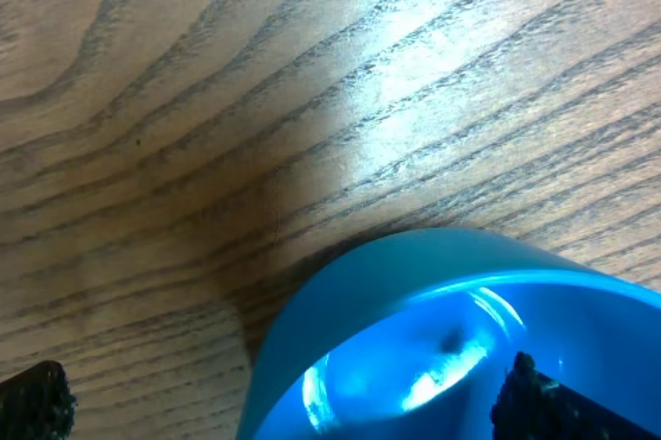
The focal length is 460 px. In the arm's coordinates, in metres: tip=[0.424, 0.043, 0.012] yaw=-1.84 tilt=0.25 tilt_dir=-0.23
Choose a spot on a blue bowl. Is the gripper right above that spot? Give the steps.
Blue bowl: pixel (400, 333)
Where the gripper would land: (289, 350)
Offset right in the picture ≈ 0.027 m
Offset up in the picture ≈ 0.006 m
Picture right, in the arm's axes = (cos(yaw), sin(yaw)) = (cos(-1.84), sin(-1.84)) = (-0.266, -0.964)
Picture up, in the arm's axes = (-sin(yaw), cos(yaw)) = (0.964, -0.266)
Move = offset right × picture right + offset up × picture up = 0.027 × (-0.266, -0.964) + 0.006 × (0.964, -0.266) = (-0.001, -0.028) m
New position = tip + move = (0.424, 0.043) + (-0.001, -0.028) = (0.423, 0.015) m
Distance to move = √((-0.001)² + (-0.028)²) = 0.028 m
Lined up (within 0.02 m)? 0.028 ≥ 0.02, so no
